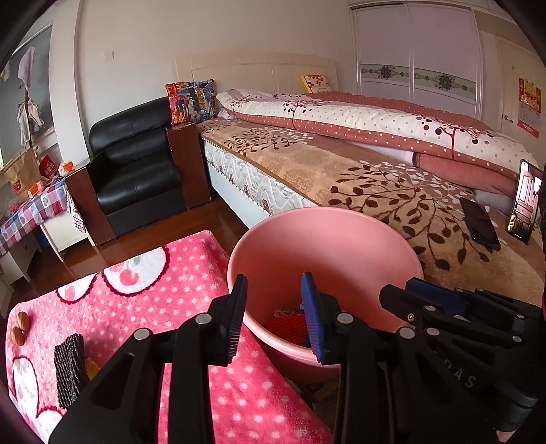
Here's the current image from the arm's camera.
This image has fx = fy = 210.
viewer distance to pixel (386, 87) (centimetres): 196.2
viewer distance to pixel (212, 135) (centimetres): 101.4
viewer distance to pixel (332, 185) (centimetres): 42.6
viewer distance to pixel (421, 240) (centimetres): 26.9
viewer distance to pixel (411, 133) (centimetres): 39.9
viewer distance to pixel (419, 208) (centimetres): 31.3
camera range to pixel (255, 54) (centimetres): 147.0
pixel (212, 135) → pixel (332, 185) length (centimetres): 83.7
